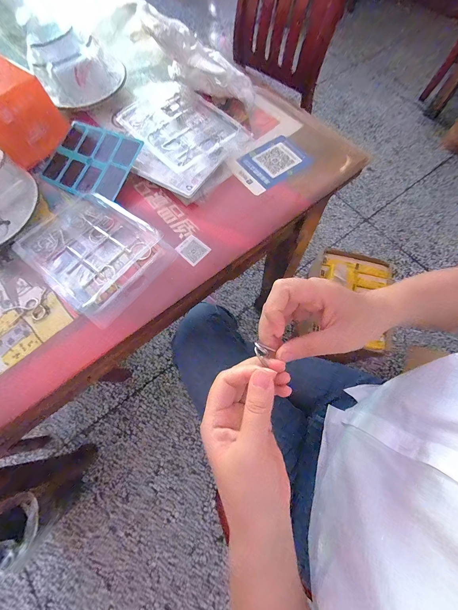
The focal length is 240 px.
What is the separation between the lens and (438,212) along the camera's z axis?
1.352 m

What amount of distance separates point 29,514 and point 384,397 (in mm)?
928

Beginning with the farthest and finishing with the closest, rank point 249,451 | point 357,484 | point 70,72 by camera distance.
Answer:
point 70,72
point 357,484
point 249,451

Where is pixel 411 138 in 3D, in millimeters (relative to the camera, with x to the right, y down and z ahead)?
(1152, -1054, 1522)

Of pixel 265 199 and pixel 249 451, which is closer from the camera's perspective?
pixel 249 451

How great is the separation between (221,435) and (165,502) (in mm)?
891

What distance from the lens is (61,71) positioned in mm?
378

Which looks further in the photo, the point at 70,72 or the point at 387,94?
the point at 387,94

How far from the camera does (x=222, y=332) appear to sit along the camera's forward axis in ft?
3.445

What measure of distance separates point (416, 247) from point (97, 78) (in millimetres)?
1461

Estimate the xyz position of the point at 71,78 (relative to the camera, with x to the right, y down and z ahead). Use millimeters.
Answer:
(-252, -365, 386)

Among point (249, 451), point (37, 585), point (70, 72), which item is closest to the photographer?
point (249, 451)

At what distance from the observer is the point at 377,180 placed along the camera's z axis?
55.34 inches

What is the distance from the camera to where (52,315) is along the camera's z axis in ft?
0.979

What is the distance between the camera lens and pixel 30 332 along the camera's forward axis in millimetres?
292

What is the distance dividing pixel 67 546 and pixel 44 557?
0.239 feet

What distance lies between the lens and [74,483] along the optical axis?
0.844 metres

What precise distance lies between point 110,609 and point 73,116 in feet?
4.222

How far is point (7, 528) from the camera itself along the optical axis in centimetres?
62.8

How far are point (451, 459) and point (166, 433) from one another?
2.978ft

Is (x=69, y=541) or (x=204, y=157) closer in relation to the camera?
(x=204, y=157)

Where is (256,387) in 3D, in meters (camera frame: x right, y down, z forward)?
(0.021, 0.064, 0.186)

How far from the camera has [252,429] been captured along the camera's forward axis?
0.171 meters
